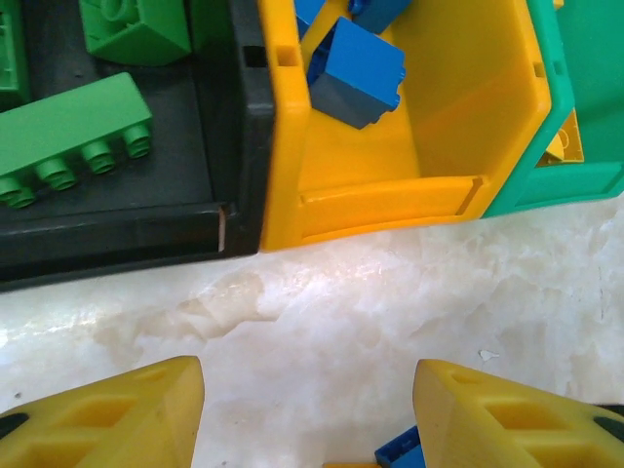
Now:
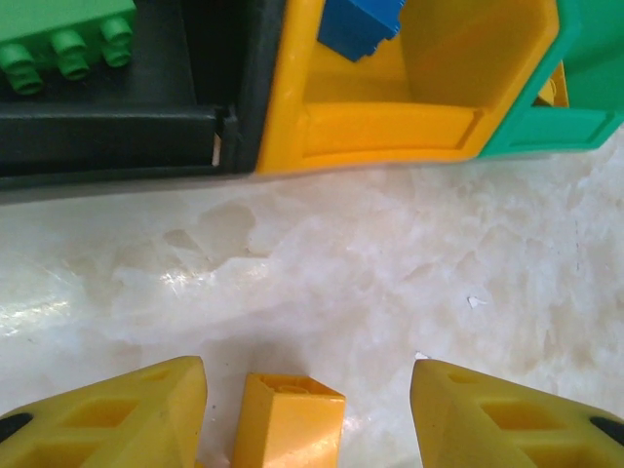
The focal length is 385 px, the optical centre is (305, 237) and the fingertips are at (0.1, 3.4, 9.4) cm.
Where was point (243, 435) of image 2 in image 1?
out of view
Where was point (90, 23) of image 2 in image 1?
[113, 134]
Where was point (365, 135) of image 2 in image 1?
[362, 213]
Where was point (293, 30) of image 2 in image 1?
[282, 143]
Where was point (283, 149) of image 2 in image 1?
[282, 234]
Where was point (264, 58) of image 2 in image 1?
[257, 168]
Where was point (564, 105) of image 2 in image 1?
[575, 158]
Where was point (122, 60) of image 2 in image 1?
[143, 152]
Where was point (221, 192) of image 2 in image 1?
[233, 263]
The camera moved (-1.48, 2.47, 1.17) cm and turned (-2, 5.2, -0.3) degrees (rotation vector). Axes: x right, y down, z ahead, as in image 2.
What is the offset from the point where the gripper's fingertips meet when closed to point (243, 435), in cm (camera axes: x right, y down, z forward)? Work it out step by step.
Match in image 1: out of view, so can't triangulate
Depth by eye ≈ 15.6 cm
Right of the camera = (x − centre x) × depth / focal length = (243 − 305) × 15.6 / 385 = -2.5 cm
Down from the camera = (y − centre y) × depth / focal length = (435 − 237) × 15.6 / 385 = 8.0 cm
Offset = (right, down, depth) − fingertips = (-2.5, 8.0, 15.6) − (0.1, 3.4, 9.4) = (-2.6, 4.6, 6.2) cm
Between the fingers? no
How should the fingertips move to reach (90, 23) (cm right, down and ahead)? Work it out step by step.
Match in image 1: (113, 134)
Lens distortion: small
Without the rotation = (113, 134) rotated by (2, -5.2, 0.3) degrees = (65, 112)
Shift in y = 112 − 23 = 89 px
Pixels from centre = 112 − 237 = -125 px
Depth = (focal length × move down − pixels from centre × move ahead) / shift = (385 × 2.47 − (-125) × 1.17) / 89 = (950.95 − (-146.25)) / 89 = 1097.2 / 89 = 12.3 cm
Right of the camera = (x − centre x) × depth / focal length = (90 − 305) × 12.3 / 385 = -6.9 cm
Down from the camera = (y − centre y) × depth / focal length = (23 − 237) × 12.3 / 385 = -6.8 cm
Offset = (right, down, depth) − fingertips = (-6.9, -6.8, 12.3) − (0.1, 3.4, 9.4) = (-7.0, -10.2, 2.9) cm
Between the fingers? no
